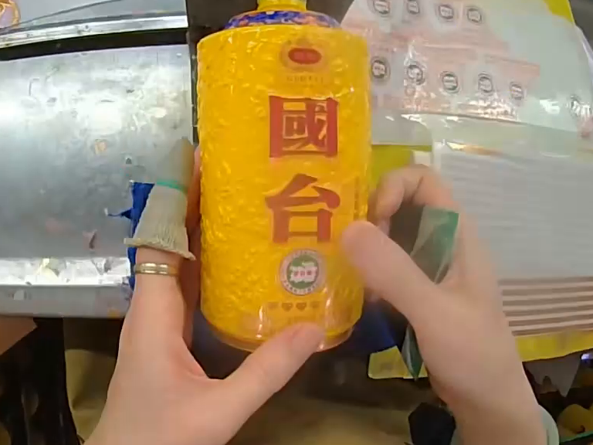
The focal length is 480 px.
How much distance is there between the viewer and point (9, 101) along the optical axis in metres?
0.305

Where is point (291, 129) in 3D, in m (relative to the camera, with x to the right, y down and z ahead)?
(-0.001, -0.039, 0.199)

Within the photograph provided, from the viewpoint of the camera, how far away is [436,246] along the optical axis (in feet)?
0.732

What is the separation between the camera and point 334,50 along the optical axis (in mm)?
201

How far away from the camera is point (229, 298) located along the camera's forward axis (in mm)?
221

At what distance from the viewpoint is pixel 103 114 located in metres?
0.318

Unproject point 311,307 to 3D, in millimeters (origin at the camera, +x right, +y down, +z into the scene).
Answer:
(7, 38, 216)

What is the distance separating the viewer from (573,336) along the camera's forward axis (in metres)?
0.372

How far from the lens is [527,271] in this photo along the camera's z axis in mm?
347

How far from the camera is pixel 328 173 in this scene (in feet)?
0.678

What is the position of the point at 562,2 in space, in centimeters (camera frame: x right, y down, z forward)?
(27.7, -21.4, 38.2)

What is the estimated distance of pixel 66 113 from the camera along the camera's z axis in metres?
0.312
